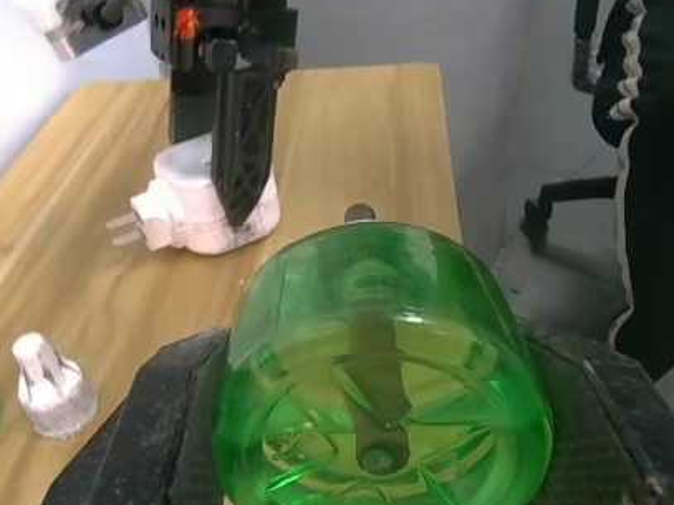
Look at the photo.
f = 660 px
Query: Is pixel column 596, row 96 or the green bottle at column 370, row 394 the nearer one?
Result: green bottle at column 370, row 394
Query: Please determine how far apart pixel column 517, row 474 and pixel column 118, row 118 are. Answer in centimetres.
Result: 45.3
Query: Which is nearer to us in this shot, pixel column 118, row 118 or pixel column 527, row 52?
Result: pixel column 118, row 118
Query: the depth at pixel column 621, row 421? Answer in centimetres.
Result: 6.8
